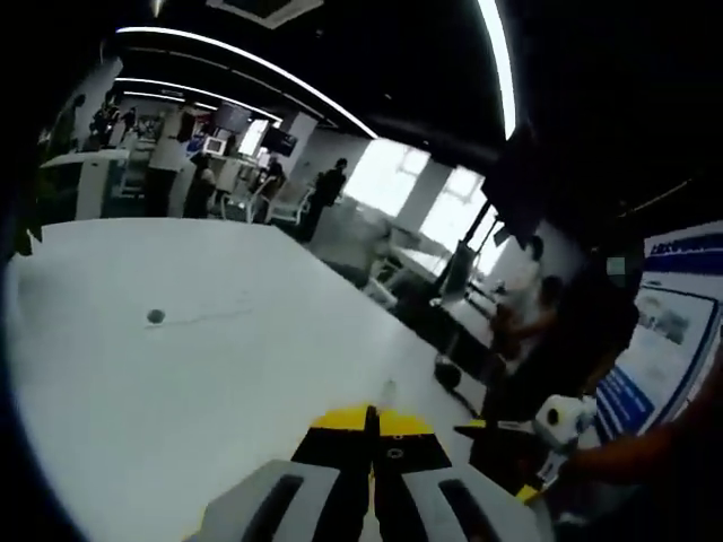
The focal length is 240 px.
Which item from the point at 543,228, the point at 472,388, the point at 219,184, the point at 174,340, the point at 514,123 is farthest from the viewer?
the point at 219,184

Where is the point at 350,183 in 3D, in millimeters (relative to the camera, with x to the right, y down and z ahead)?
(-555, -2653, 5233)

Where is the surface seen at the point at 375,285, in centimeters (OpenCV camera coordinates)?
(1.0, -6.5, 153.5)

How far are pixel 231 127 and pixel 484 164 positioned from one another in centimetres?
416.8

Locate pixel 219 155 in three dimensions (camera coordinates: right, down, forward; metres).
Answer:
(-2.021, -1.834, 2.244)

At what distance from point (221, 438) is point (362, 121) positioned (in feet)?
18.183

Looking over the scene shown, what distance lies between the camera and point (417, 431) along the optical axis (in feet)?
0.266

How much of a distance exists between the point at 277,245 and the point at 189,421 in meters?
0.792

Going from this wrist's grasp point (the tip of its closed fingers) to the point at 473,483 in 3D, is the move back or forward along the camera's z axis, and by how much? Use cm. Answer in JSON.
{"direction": "back", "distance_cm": 7.8}

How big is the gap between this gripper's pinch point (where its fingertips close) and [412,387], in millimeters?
453

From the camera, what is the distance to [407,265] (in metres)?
2.205

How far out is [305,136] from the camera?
5.091 metres

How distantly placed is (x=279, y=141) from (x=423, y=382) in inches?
140.53

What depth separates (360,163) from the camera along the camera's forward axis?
5093 mm

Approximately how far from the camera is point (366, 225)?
5.006 feet

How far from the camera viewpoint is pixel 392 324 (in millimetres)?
785

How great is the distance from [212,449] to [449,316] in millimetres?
778

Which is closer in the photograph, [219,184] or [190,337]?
[190,337]

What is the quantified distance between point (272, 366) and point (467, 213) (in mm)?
4697

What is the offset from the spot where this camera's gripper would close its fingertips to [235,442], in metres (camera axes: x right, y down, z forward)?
(-0.183, 0.146, 0.112)

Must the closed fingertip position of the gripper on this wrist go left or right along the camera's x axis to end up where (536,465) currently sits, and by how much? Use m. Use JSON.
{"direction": "right", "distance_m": 0.230}

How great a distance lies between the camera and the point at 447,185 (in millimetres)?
4362

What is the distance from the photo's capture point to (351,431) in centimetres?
8.3

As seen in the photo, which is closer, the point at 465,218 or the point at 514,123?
the point at 514,123

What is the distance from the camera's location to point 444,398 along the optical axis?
54.7cm

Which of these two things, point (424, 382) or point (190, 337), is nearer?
point (190, 337)

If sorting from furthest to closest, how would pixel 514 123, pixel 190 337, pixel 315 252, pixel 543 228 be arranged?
pixel 543 228, pixel 514 123, pixel 315 252, pixel 190 337
